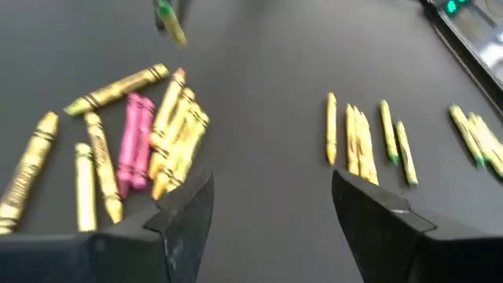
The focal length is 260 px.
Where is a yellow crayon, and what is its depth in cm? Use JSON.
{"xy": [108, 93], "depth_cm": 21.5}
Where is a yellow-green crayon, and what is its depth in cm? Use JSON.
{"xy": [385, 107], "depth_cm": 32.0}
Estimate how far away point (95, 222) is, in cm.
16.6
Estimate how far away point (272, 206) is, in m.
0.210
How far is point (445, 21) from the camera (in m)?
0.520
